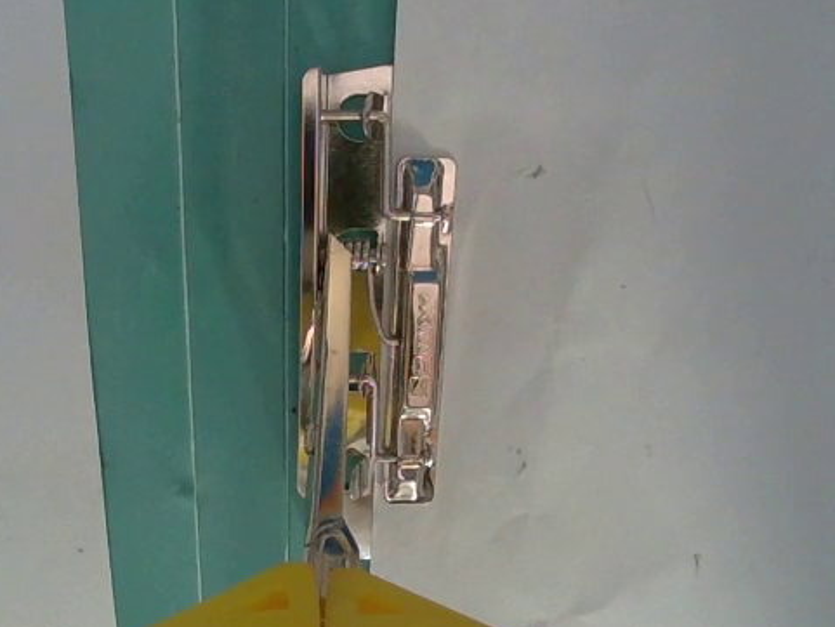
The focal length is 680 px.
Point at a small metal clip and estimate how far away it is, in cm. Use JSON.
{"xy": [377, 230], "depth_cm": 12.5}
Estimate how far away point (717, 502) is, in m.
0.142
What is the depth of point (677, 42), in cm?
11.8
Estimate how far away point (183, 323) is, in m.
0.134
